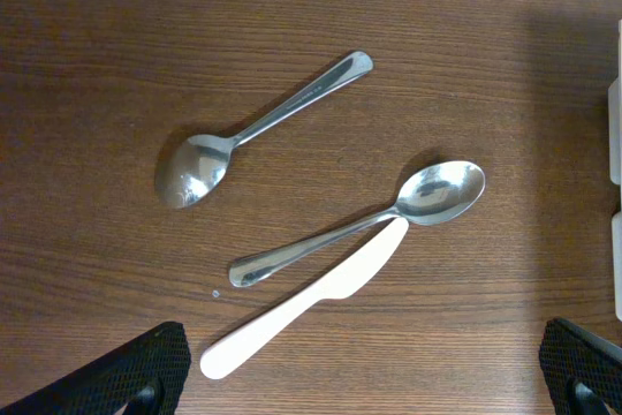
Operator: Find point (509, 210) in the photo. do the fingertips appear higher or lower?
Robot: lower
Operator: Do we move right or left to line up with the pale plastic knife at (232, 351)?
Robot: left
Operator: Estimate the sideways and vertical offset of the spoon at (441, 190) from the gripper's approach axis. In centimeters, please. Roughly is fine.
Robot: right: 6 centimeters, down: 4 centimeters
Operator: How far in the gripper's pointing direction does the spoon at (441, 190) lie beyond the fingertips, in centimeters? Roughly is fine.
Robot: ~19 centimeters
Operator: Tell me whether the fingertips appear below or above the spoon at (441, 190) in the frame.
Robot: below
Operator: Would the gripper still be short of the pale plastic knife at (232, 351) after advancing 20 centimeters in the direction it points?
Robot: nope
